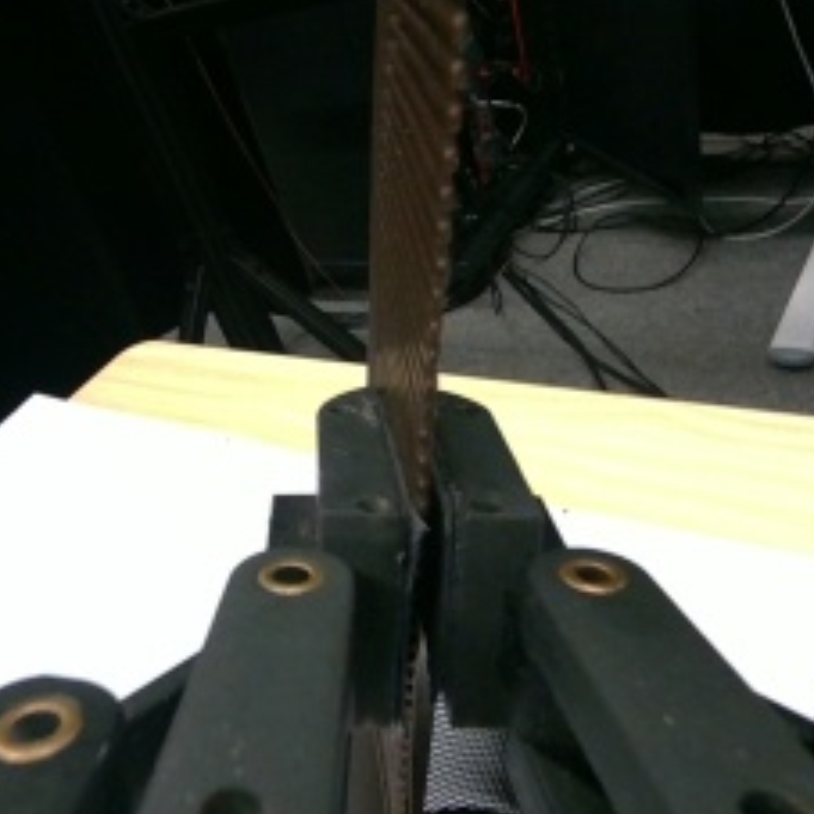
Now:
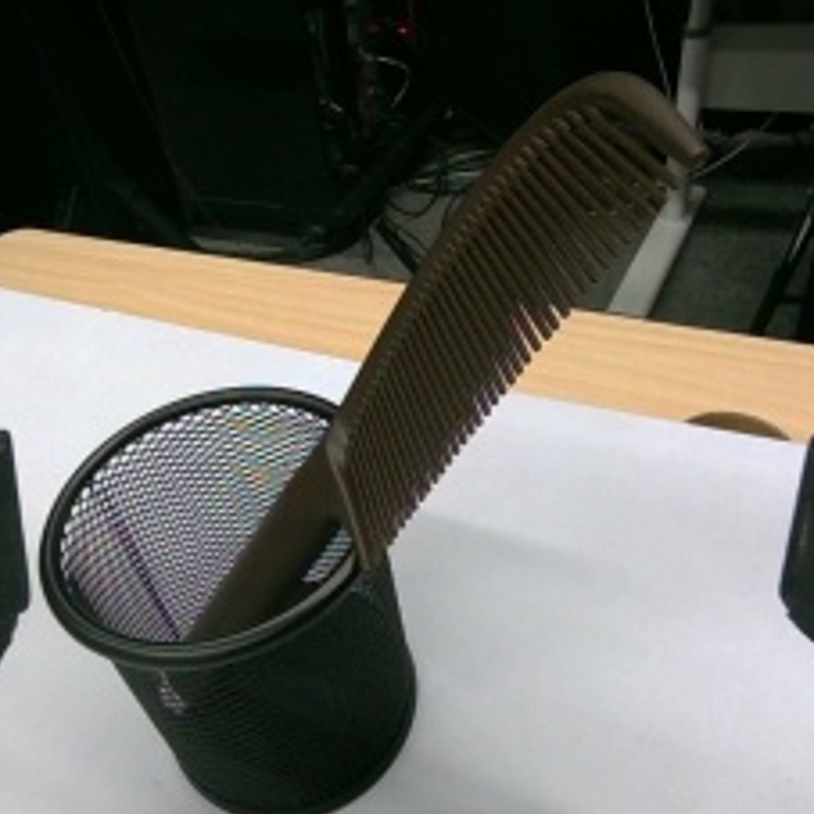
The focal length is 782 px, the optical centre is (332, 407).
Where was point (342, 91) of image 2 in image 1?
[458, 141]
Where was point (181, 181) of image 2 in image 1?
[302, 249]
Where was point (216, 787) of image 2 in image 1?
out of view
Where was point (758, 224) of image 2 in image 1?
out of view
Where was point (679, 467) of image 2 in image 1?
out of view
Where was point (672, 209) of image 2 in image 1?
out of view
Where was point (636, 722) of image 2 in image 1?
out of view
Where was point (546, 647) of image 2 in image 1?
out of view
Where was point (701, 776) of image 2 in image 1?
out of view
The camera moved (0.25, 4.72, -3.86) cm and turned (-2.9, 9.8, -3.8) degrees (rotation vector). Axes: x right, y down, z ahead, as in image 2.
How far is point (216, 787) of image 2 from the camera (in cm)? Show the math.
Same point in image 1: out of view, so can't triangulate
Estimated depth: about 22.4 cm
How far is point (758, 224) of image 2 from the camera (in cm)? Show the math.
Same point in image 1: out of view, so can't triangulate
Estimated depth: about 156.4 cm
